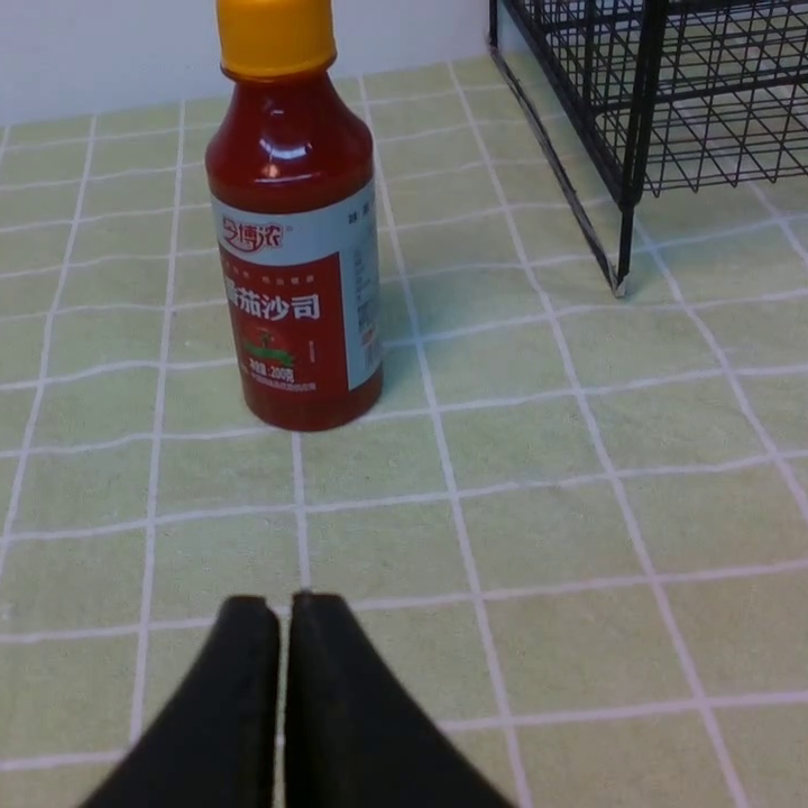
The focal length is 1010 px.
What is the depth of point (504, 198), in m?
0.444
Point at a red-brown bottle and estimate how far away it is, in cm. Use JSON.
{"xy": [296, 236], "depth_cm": 29.6}
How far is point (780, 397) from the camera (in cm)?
33.3
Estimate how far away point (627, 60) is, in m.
0.479
